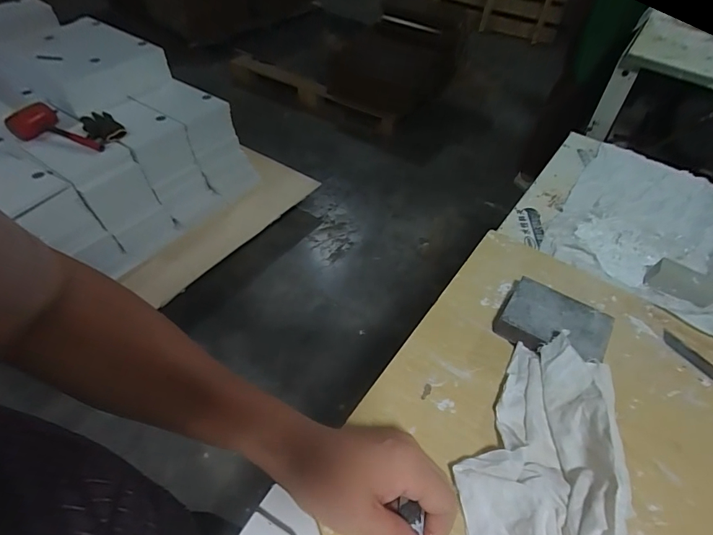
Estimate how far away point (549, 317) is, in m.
0.395
